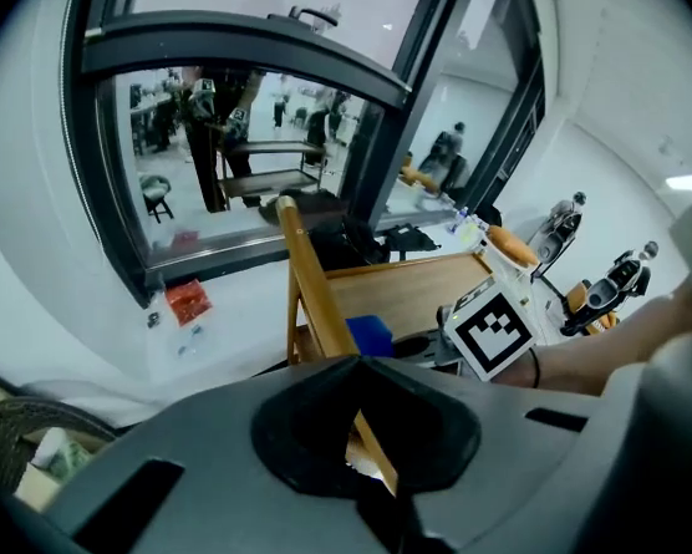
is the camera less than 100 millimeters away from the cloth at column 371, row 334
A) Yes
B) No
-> B
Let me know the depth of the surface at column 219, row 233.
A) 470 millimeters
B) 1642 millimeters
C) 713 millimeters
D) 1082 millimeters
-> C
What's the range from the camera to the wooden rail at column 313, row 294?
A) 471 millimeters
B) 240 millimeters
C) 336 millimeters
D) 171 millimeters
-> D
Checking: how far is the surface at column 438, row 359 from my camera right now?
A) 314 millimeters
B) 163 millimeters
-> B
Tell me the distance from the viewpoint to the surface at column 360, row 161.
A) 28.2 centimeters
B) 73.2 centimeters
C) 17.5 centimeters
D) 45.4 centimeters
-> B
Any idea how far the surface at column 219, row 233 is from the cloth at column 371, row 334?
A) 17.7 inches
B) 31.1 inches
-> B
